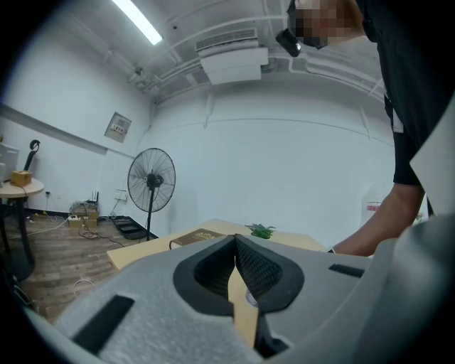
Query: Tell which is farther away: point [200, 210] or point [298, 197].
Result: Point [200, 210]
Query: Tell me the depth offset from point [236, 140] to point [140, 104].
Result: 0.38 m
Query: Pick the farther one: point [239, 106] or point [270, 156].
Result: Point [239, 106]
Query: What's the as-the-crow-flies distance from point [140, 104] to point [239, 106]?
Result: 2.35 m
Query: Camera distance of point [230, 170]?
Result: 1.33 m
